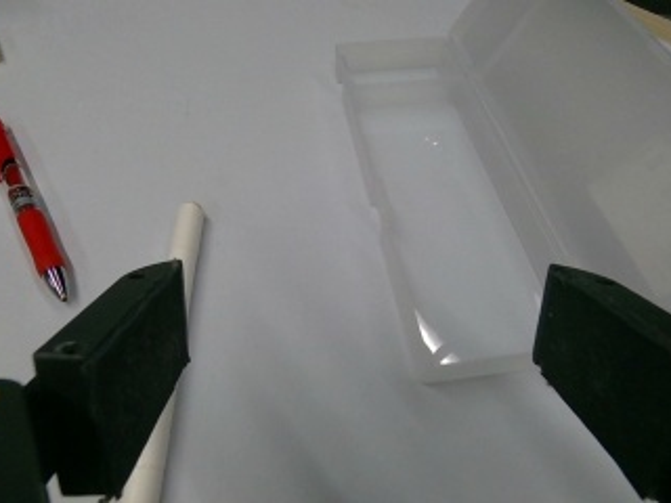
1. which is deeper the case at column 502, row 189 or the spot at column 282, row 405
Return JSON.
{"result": "case at column 502, row 189"}
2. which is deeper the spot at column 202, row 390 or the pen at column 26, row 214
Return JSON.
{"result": "pen at column 26, row 214"}
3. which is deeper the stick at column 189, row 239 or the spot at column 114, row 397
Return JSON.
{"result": "stick at column 189, row 239"}
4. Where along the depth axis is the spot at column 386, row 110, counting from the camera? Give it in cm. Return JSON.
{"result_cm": 27.7}
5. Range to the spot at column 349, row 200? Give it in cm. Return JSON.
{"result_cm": 23.5}
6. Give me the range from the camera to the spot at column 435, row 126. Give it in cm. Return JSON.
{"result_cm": 27.0}
